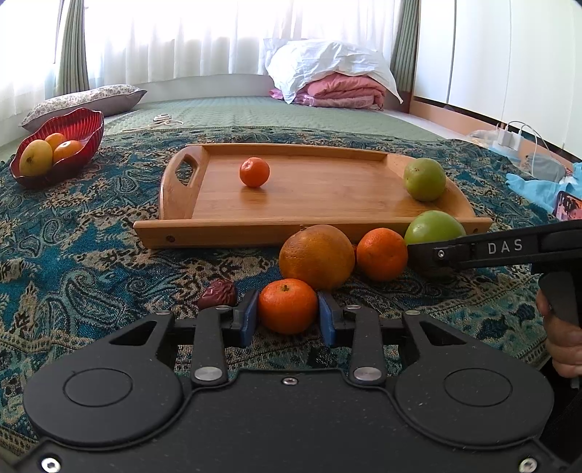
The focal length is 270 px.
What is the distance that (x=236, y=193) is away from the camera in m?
0.300

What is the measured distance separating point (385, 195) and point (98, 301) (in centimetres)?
32.9

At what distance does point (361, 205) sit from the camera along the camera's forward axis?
0.300 meters

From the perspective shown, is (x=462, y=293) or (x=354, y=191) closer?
(x=462, y=293)

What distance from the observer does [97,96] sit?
94.3cm

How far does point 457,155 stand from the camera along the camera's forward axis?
662 mm

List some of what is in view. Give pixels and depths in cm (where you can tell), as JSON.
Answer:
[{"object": "phone", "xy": [566, 206]}, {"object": "dark red date", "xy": [218, 294], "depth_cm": 15.4}, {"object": "red bowl", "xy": [78, 122], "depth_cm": 41.5}, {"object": "small tangerine", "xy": [255, 171], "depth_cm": 29.9}, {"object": "tray", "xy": [255, 233], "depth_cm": 21.6}]

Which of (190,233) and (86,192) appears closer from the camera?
(190,233)

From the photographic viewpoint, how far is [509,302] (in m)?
0.176

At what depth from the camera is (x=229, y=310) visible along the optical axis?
10.3 centimetres

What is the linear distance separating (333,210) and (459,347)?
0.743 ft

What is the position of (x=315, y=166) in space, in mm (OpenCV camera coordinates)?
(39, -94, 398)

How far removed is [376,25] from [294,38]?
0.617 metres

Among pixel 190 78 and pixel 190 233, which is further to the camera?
pixel 190 78

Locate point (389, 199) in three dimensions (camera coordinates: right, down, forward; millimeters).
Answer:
(125, -37, 322)

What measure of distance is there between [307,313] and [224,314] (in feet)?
0.170

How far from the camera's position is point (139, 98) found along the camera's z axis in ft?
3.619

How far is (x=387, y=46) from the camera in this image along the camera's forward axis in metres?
1.516
